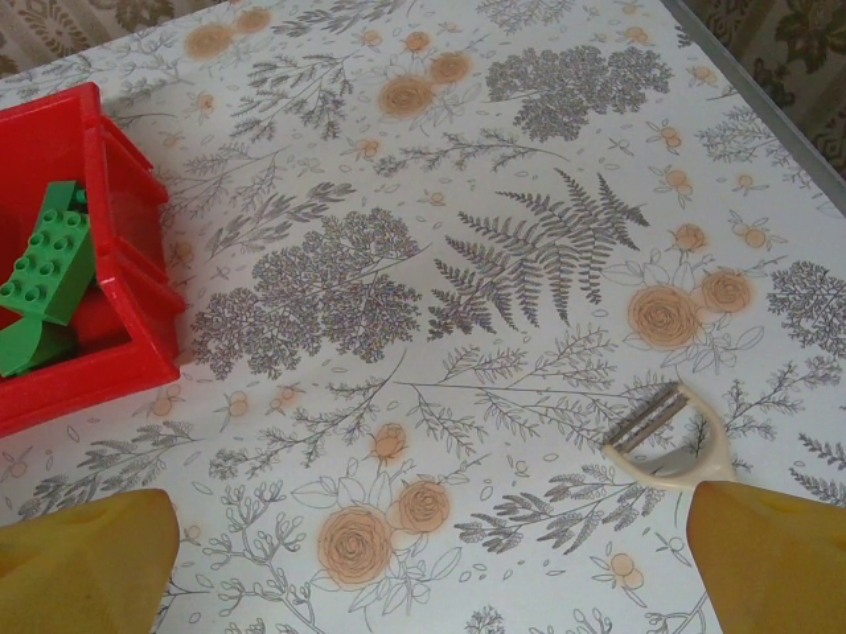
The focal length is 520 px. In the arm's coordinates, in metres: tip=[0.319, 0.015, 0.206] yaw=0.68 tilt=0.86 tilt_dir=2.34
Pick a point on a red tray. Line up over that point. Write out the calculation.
Red tray: at (57, 138)
Where the gripper would land: (470, 533)
Offset right in the picture ≈ -0.243 m
Offset up in the picture ≈ 0.230 m
Picture right, in the arm's axes = (cos(yaw), sin(yaw)) = (cos(0.68), sin(0.68)) = (0.778, 0.629)
Picture up, in the arm's axes = (-sin(yaw), cos(yaw)) = (-0.629, 0.778)
Move = offset right × picture right + offset up × picture up = -0.243 × (0.778, 0.629) + 0.230 × (-0.629, 0.778) = (-0.334, 0.026) m
New position = tip + move = (0.319, 0.015) + (-0.334, 0.026) = (-0.015, 0.041) m
Distance to move = √((-0.334)² + 0.026²) = 0.335 m
Lined up already (within 0.02 m)? 0.335 ≥ 0.02, so no
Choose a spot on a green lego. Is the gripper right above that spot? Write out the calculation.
Green lego: at (48, 283)
Where the gripper would land: (470, 533)
Offset right in the picture ≈ -0.227 m
Offset up in the picture ≈ 0.132 m
Picture right, in the arm's axes = (cos(yaw), sin(yaw)) = (cos(0.68), sin(0.68)) = (0.778, 0.629)
Picture up, in the arm's axes = (-sin(yaw), cos(yaw)) = (-0.629, 0.778)
Move = offset right × picture right + offset up × picture up = -0.227 × (0.778, 0.629) + 0.132 × (-0.629, 0.778) = (-0.260, -0.040) m
New position = tip + move = (0.319, 0.015) + (-0.260, -0.040) = (0.059, -0.025) m
Distance to move = √((-0.260)² + (-0.040)²) = 0.263 m
Lined up (within 0.02 m)? 0.263 ≥ 0.02, so no
